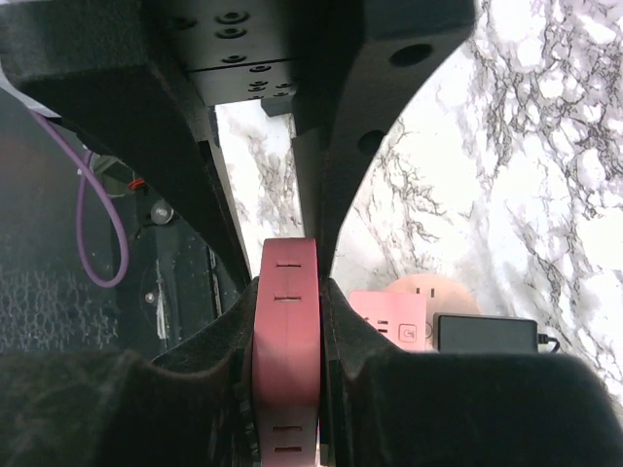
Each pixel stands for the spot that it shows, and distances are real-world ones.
The vector from the spot at pixel [235, 110] to the spot at pixel [380, 319] has a length of 31.2 cm.
Along the camera's viewing axis, the spot at pixel [525, 80] is 38.5 cm out.
The distance between the camera and the spot at pixel [61, 207] comes out to 49.9 cm.
The range from the camera to the spot at pixel [235, 110] is 46.2 cm.
